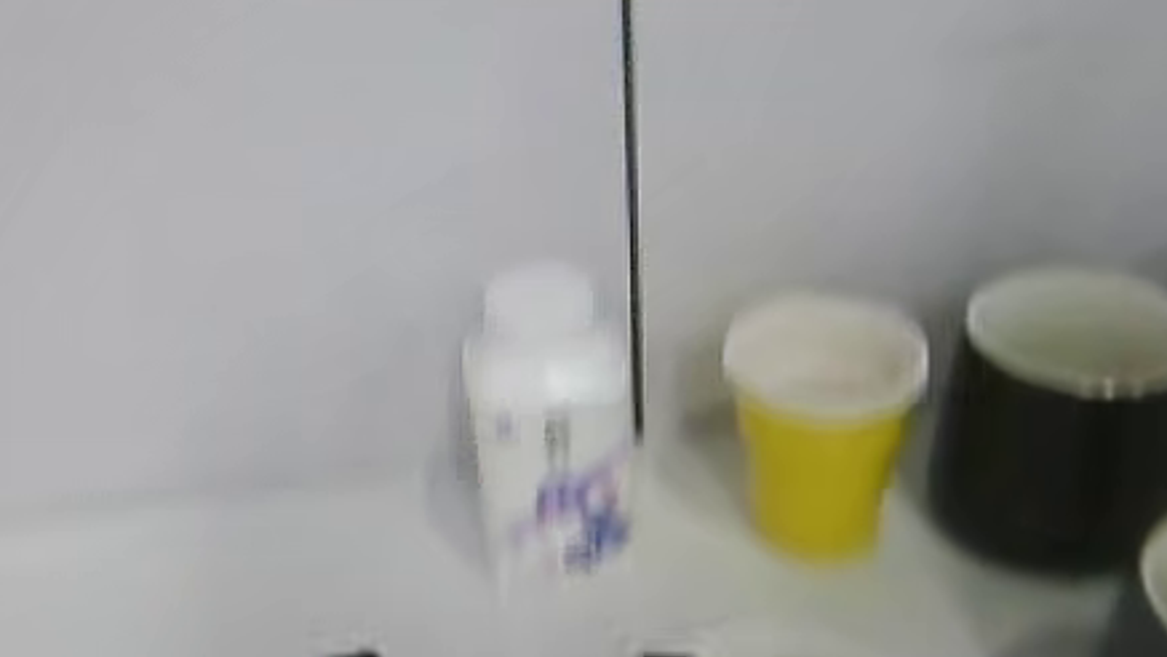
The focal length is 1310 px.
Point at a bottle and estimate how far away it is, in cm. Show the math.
Pixel: (546, 377)
Opposite edges: (531, 264), (575, 576)
Size in the image = sqrt((575 - 531)^2 + (576 - 264)^2) = 315 px
Actual size: about 12.1 cm
Depth = focal length * actual size / size in the image = 1310 * 12.1 / 315 = 50.3 cm
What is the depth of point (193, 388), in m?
0.553
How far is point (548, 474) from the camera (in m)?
0.478
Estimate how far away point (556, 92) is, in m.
0.500
